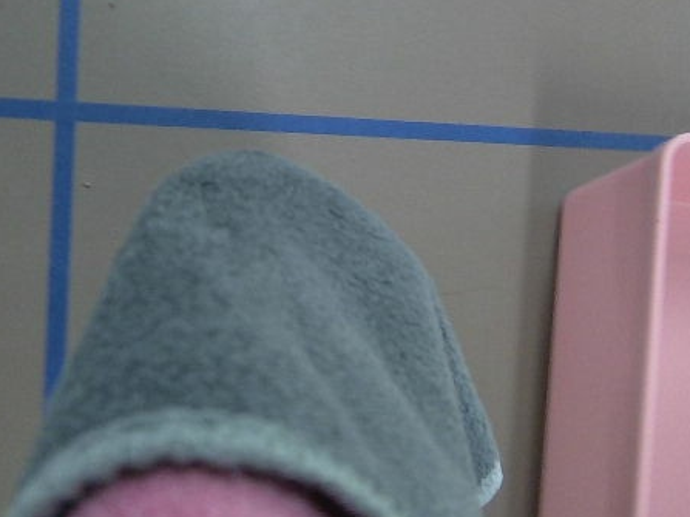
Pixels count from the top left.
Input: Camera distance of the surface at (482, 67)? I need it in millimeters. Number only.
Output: 418
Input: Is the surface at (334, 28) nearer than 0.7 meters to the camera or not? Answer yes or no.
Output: yes
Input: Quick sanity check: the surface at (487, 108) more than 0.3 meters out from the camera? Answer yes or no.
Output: yes
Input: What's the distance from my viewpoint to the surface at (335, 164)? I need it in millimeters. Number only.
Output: 396
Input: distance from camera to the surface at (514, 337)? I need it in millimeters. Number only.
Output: 410
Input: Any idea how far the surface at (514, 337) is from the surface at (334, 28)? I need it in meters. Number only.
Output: 0.202
